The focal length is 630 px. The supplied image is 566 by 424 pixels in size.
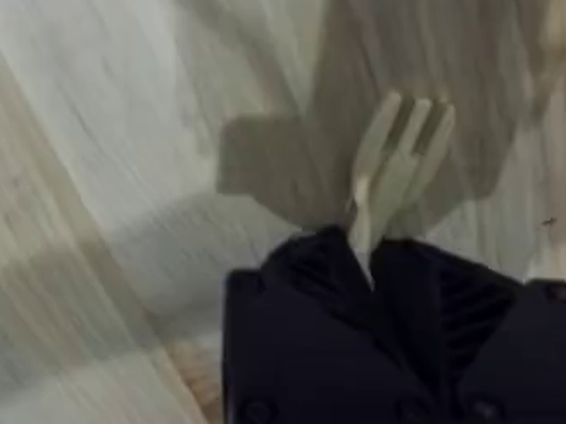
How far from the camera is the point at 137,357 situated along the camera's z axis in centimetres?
23.7

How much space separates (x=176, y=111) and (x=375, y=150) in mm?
64

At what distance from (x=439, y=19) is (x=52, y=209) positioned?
0.412ft

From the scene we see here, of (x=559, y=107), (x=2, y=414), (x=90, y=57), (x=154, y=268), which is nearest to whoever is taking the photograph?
(x=90, y=57)

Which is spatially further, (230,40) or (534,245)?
(534,245)

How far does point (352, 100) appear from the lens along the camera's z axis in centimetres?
18.1

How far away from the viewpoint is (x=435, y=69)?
0.584 ft

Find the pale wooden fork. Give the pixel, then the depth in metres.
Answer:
(401, 161), 0.204 metres

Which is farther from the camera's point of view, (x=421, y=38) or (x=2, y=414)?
(x=2, y=414)

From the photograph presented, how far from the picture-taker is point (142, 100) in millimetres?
173

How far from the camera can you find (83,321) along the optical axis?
8.79 inches

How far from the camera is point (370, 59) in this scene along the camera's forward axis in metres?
0.174

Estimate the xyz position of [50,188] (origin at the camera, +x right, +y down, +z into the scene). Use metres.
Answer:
(-0.072, -0.007, 0.188)

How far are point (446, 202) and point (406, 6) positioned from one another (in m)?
0.067

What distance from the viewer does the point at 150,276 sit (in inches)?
8.39

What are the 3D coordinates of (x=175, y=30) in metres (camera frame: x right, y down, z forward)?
(-0.028, -0.048, 0.163)

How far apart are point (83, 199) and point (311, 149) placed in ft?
0.237

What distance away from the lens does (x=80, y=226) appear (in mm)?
198
